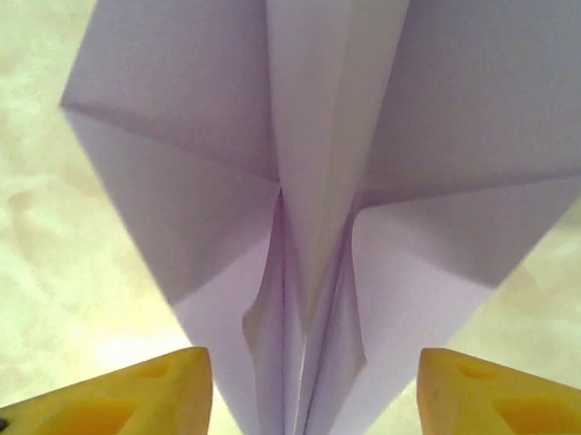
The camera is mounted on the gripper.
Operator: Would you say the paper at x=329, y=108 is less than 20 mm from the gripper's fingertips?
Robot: No
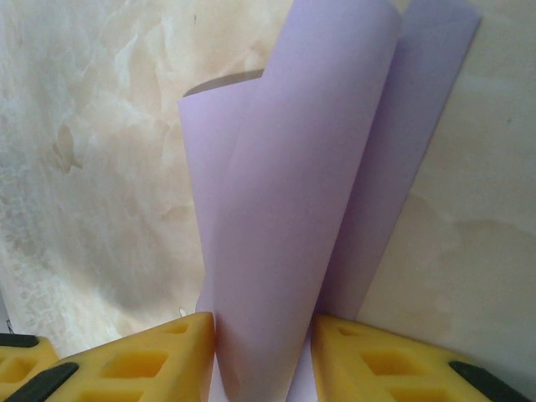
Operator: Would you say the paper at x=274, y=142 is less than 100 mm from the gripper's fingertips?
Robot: Yes
